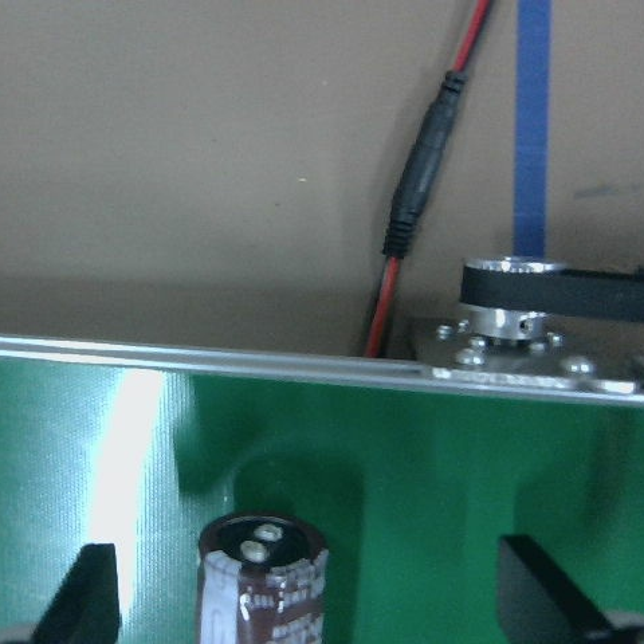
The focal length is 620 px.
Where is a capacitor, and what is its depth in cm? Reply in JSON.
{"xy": [263, 562], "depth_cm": 14.8}
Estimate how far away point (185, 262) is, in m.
0.227
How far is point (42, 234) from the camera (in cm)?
23.6
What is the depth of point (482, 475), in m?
0.155
